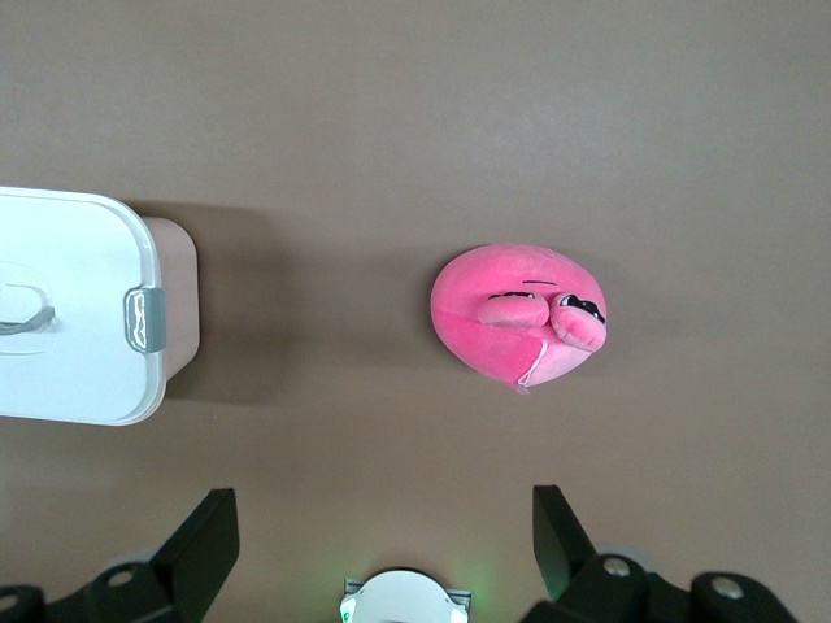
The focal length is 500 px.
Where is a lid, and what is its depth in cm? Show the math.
Location: (82, 295)
Edges: (82, 195), (82, 421)
Apparent size = 421 - 195 = 226 px
True size ≈ 23.6 cm
Depth = focal length × true size / apparent size = 500 × 23.6 / 226 = 52.2 cm
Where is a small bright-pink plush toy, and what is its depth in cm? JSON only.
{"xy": [517, 310], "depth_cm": 43.2}
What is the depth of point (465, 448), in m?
0.67
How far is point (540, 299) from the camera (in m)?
0.44
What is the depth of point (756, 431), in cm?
63.6
